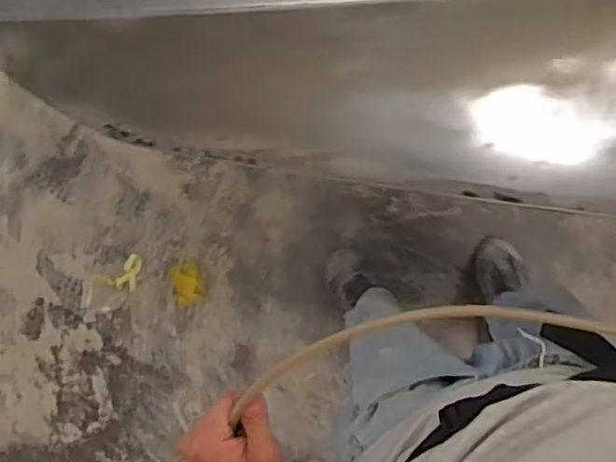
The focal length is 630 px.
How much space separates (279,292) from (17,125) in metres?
0.737

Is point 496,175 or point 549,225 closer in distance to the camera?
point 496,175

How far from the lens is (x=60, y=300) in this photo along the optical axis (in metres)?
1.529

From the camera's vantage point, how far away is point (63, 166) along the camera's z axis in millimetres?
1505

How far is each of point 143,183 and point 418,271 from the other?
687 mm

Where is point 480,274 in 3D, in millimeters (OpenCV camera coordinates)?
(395, 100, 1425)

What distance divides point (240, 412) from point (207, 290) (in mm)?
1007

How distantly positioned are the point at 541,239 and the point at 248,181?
2.269 ft

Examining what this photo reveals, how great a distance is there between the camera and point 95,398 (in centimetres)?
151.7

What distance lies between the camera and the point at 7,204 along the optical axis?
1.529 m

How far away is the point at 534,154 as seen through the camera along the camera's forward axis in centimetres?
49.6

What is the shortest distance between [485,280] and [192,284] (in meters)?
0.687

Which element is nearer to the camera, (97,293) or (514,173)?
(514,173)

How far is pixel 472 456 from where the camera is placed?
414 millimetres

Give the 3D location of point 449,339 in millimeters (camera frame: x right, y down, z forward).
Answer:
(320, 244, 1417)

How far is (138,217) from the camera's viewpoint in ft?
4.959

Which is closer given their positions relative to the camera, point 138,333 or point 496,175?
point 496,175

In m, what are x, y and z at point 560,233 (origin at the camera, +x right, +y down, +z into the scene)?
(0.579, 0.006, 1.413)

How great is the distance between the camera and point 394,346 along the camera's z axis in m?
0.729

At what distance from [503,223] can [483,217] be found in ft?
0.163

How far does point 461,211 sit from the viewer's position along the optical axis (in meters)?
1.406
